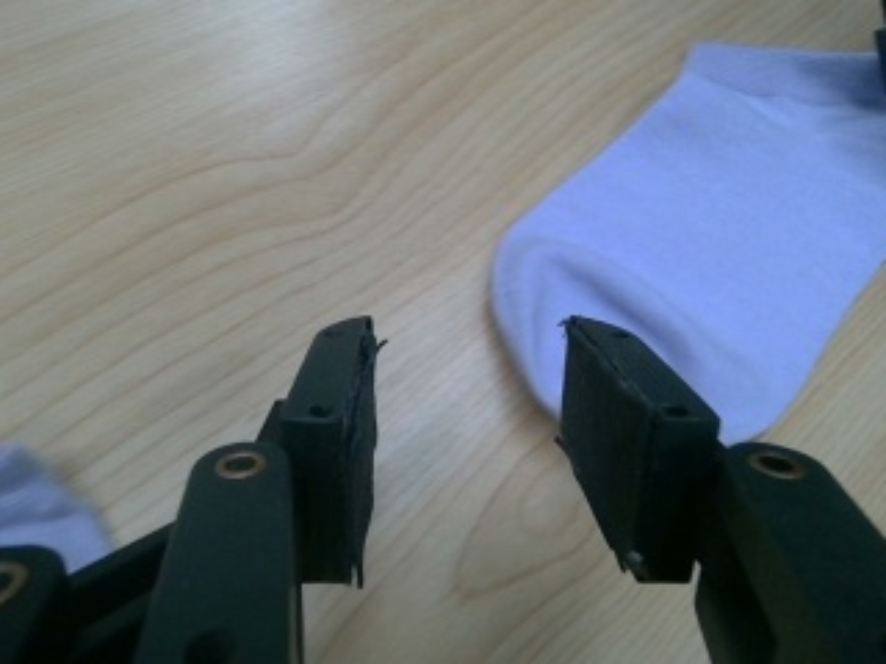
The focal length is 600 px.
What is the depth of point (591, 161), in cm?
18.4
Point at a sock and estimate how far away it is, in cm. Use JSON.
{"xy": [718, 233], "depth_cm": 17.3}
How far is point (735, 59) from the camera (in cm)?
20.6
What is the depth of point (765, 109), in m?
0.20
